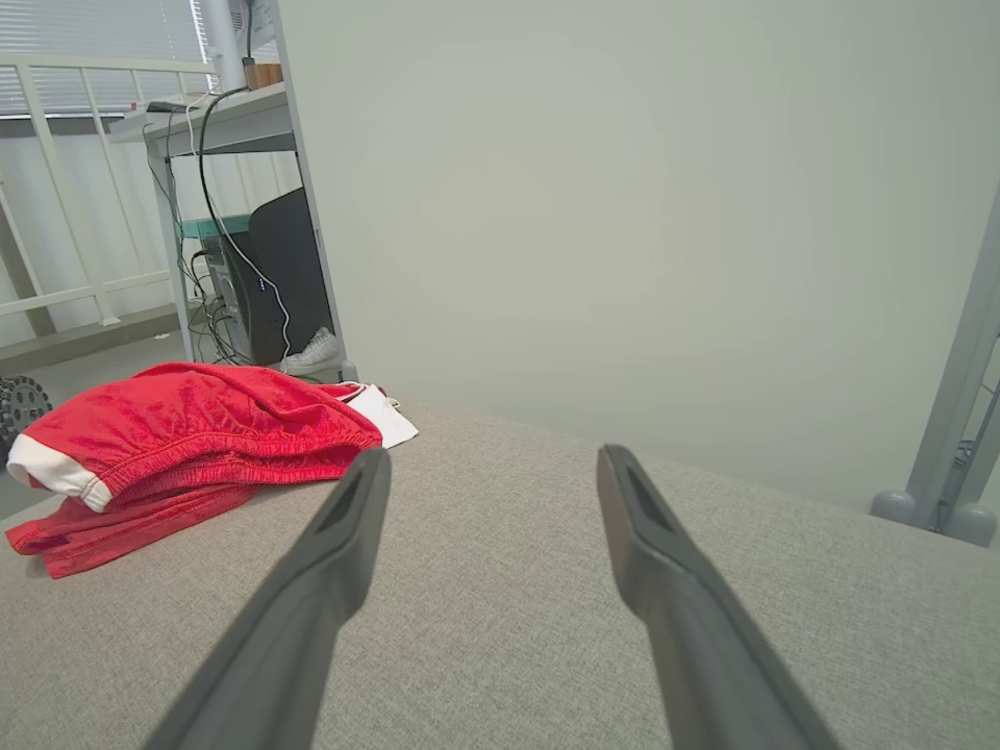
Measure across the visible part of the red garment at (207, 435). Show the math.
Actual size ≈ 25.5 cm
Endpoints: (56, 491), (346, 385)
Apparent size = sqrt((346 - 56)^2 + (491 - 385)^2) = 309 px
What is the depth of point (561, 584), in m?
0.283
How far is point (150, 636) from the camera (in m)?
0.278
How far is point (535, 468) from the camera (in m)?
0.413
